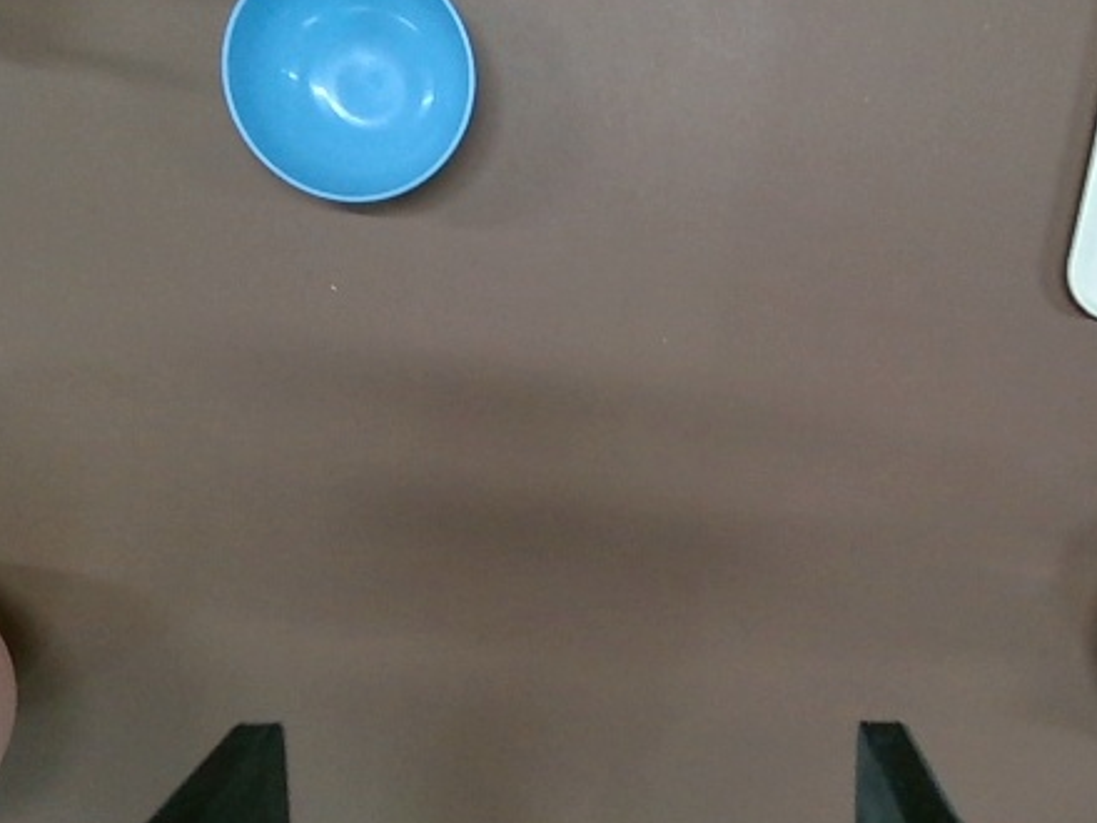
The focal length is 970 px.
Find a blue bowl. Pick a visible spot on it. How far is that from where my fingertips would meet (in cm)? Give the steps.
Where the fingertips would meet: at (575, 742), depth ≈ 16.4 cm
Blue bowl: at (347, 53), depth ≈ 54.8 cm
Ahead = object depth − fingertip depth = 54.8 − 16.4 = 38.4 cm
Right of the fingertips ≈ -15.4 cm
Down from the fingertips ≈ -24.7 cm
Distance = √(ahead² + right² + down²) = √(38.4² + (-15.4)² + (-24.7)²) = 48.2 cm
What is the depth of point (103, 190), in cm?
57.3
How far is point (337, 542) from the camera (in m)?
0.628
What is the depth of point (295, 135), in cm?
54.7
